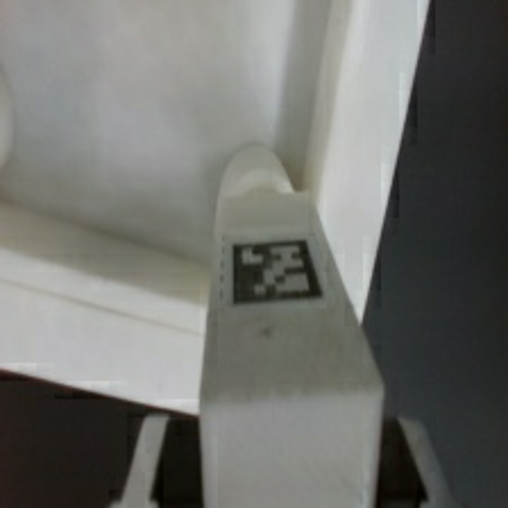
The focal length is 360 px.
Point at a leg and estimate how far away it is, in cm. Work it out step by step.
Location: (277, 318)
Opposite edges: (207, 327), (359, 327)
Apparent span = 359 - 207 = 152 px
Real span ~ 3.0 cm
Depth = focal length * real span / apparent span = 360 * 3.0 / 152 = 7.1 cm
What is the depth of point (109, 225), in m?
0.151
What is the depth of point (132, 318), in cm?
13.5
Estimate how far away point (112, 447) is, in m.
0.178
